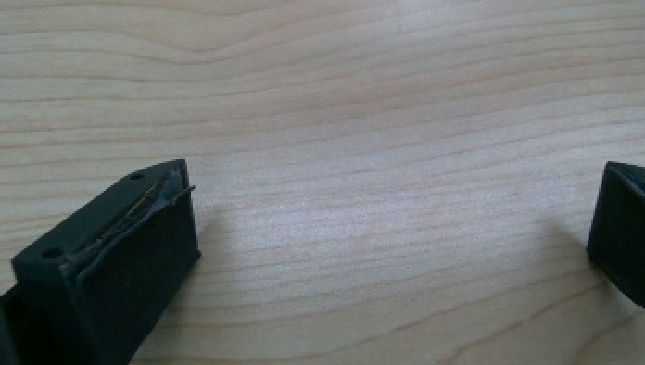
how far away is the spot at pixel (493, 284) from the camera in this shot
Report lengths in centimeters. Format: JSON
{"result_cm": 9.6}

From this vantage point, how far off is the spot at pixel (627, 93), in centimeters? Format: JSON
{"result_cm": 11.3}

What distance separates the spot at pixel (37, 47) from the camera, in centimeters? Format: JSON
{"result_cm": 13.6}

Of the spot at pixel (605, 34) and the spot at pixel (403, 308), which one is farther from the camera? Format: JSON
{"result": "spot at pixel (605, 34)"}

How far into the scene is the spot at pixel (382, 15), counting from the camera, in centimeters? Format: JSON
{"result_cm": 13.1}

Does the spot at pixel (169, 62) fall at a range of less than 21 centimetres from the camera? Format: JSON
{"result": true}

